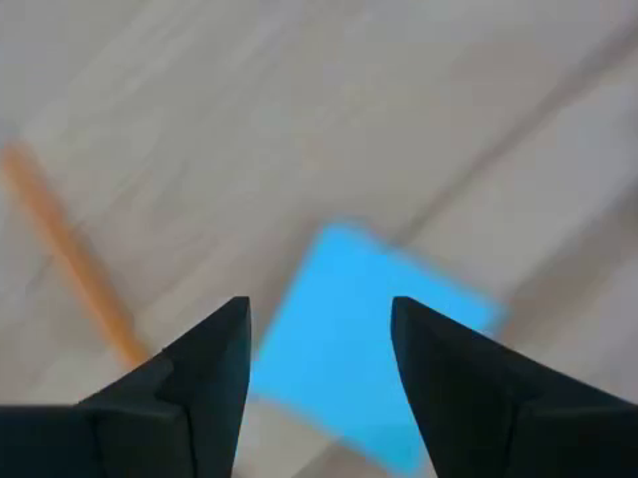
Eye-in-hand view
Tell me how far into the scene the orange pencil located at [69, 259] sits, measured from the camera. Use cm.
17.5 cm.

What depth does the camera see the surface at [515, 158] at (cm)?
17.9 cm.

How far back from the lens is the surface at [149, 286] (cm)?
17.7 cm.

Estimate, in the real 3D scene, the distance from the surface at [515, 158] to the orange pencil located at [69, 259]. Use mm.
189 mm.

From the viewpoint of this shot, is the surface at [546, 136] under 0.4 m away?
Yep.

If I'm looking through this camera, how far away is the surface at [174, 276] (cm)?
17.7 cm.

